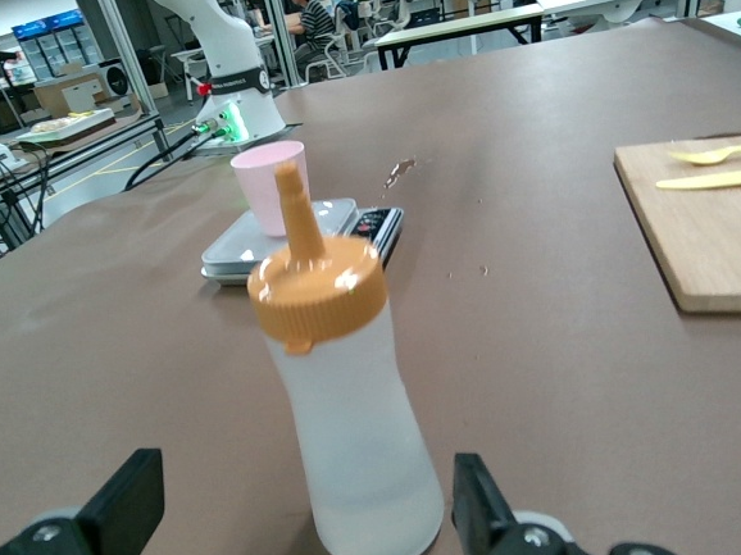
How far is the pink cup displaced sideways from the gripper fingers? (Unit: centimeters) Use signs: + is right.
-8.0
With 3 centimeters more along my pointing direction, would I still be short of the bottle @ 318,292? Reply YES or NO.
NO.
which way in the cam pic up or down so the jaws face the small kitchen scale @ 244,246
up
Depth of the small kitchen scale @ 244,246 from the viewer? (Unit: centimeters)
53.4
Sideways distance, fingertips to the small kitchen scale @ 244,246? (Unit: centimeters) Positive means right.
-9.5
